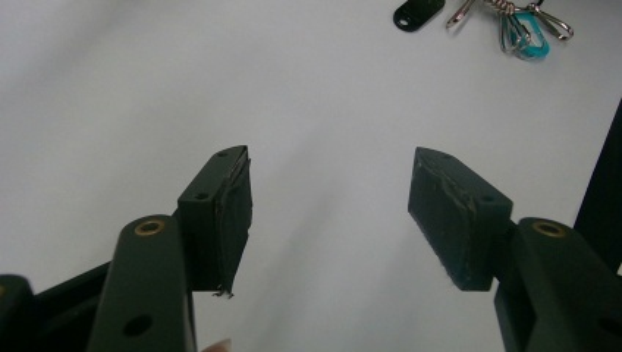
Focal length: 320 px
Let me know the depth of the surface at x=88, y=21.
Around 8.0 inches.
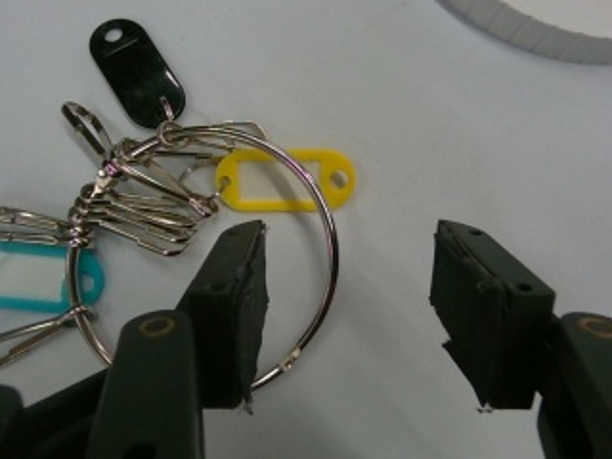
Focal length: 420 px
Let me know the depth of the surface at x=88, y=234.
Around 5.4 inches.
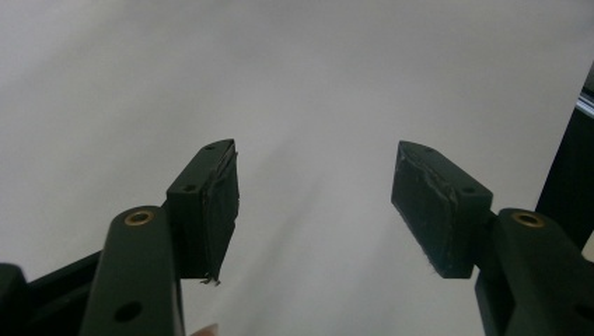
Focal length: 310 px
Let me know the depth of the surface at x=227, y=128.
Around 7.7 inches.
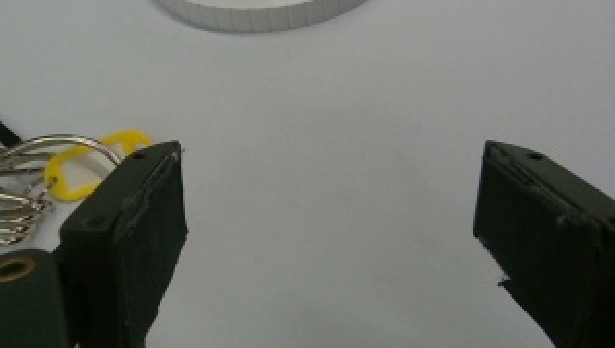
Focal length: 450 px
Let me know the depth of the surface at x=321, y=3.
Around 9.4 inches.
